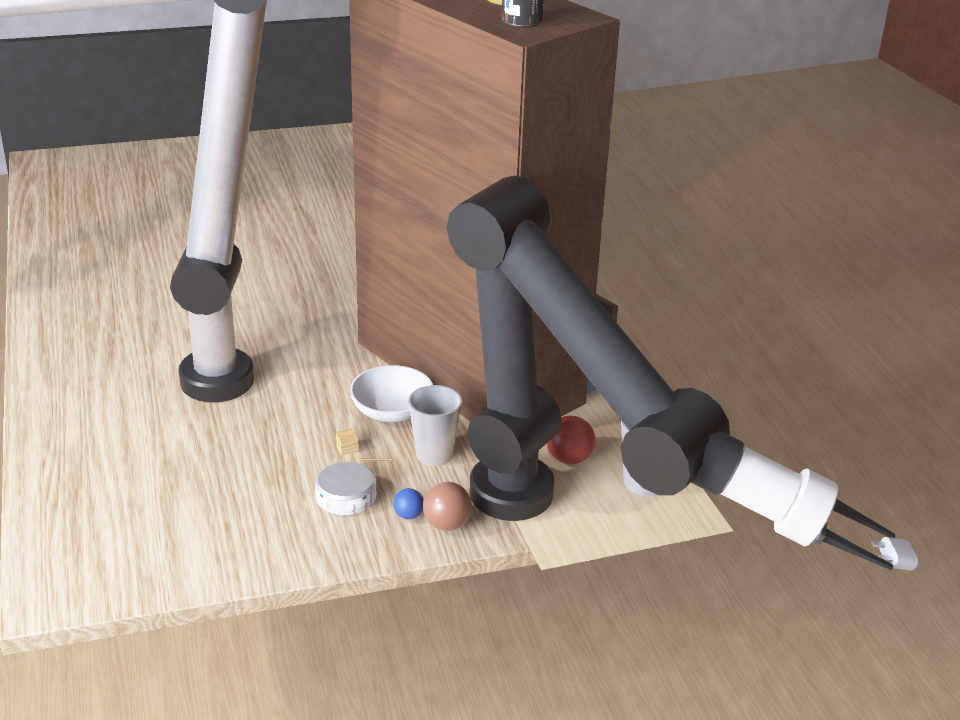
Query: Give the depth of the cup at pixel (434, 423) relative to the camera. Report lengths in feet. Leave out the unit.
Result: 6.3
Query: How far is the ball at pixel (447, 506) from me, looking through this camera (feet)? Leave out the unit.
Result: 5.9
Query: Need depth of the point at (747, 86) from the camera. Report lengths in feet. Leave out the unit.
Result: 16.7
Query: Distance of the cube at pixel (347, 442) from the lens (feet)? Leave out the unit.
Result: 6.5
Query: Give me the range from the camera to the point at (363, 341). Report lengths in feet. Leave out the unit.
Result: 7.3
